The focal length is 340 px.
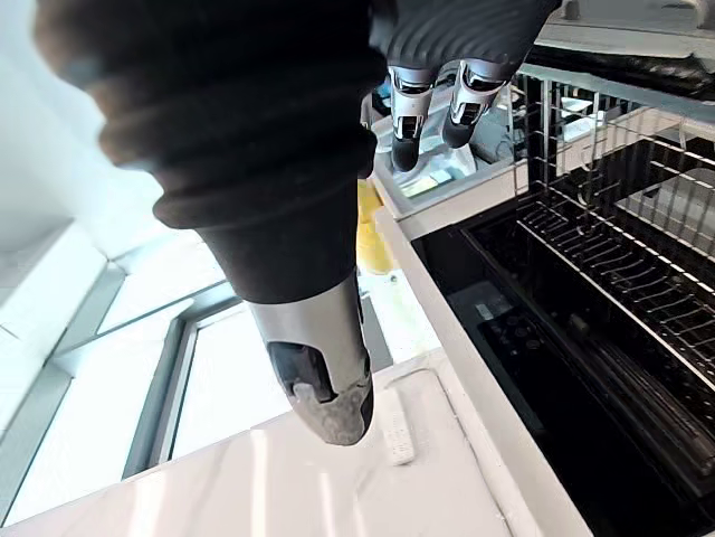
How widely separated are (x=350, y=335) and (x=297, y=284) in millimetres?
20

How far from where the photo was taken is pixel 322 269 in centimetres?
6.8

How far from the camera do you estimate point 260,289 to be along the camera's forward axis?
0.070 m

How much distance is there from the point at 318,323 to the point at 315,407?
0.077 ft

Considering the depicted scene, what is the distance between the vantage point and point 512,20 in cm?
7.5

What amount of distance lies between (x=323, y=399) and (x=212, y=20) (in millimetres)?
74

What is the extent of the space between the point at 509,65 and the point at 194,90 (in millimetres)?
115

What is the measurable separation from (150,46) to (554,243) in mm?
684

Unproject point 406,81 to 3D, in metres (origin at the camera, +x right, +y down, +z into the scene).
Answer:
(0.026, -0.090, 0.152)

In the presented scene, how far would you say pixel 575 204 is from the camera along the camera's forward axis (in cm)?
57.2

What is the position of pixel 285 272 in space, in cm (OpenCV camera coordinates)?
(-1.2, -0.2, 6.7)

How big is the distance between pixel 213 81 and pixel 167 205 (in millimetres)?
27

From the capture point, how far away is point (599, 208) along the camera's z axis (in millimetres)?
544

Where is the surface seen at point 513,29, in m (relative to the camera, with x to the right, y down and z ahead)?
(0.037, -0.057, 0.077)

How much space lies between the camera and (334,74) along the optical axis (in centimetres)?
5.1

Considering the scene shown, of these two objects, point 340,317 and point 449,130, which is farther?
point 449,130

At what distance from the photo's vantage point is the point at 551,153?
0.543 m

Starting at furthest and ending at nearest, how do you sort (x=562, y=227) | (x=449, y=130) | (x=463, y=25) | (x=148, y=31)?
(x=562, y=227) → (x=449, y=130) → (x=463, y=25) → (x=148, y=31)

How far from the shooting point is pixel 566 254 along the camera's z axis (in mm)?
577

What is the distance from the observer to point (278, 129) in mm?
53

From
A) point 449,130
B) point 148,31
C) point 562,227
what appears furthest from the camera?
point 562,227

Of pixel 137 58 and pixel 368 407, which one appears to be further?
pixel 368 407

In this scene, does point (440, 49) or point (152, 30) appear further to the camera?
point (440, 49)
